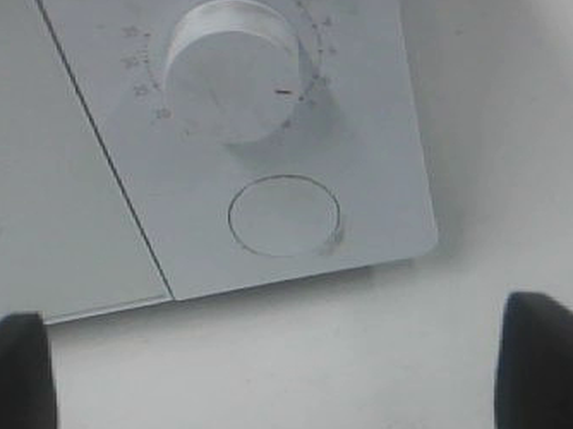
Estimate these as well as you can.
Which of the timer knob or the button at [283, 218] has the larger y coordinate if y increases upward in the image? the timer knob
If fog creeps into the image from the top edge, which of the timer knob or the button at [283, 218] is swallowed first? the timer knob
